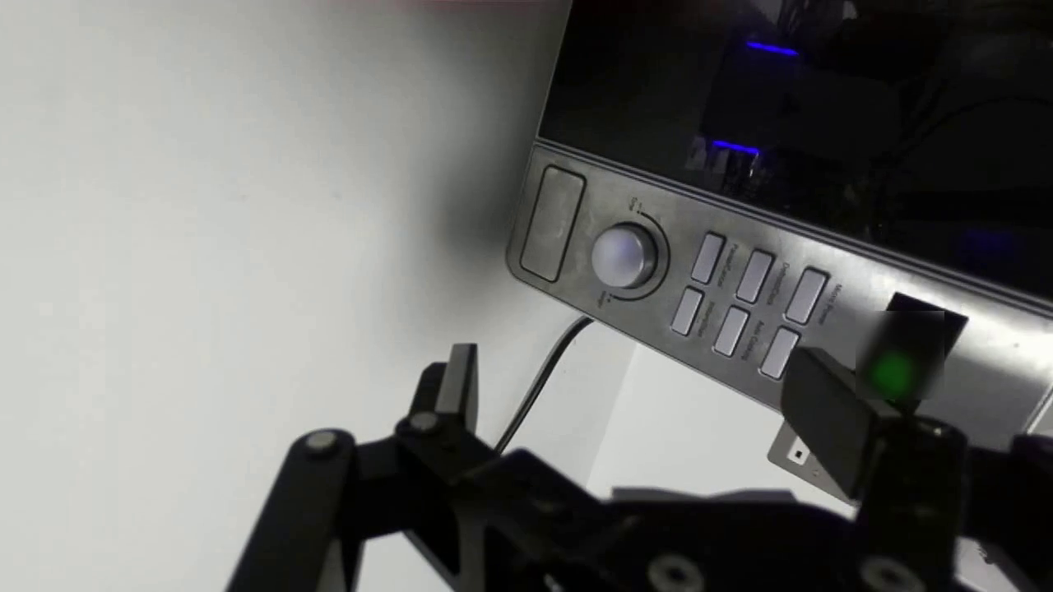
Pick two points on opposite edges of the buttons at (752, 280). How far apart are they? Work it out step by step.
True size: about 2.2 cm
Edges: (744, 301), (764, 252)
Apparent size = sqrt((764 - 744)^2 + (301 - 252)^2) = 53 px
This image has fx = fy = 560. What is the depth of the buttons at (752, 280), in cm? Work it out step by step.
Distance = focal length * true size / apparent size = 560 * 2.2 / 53 = 23.2 cm
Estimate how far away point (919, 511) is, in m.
0.09
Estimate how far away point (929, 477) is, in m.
0.10
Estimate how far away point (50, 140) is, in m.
0.16
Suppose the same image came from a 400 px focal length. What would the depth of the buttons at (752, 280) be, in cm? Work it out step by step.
Distance = focal length * true size / apparent size = 400 * 2.2 / 53 = 16.6 cm
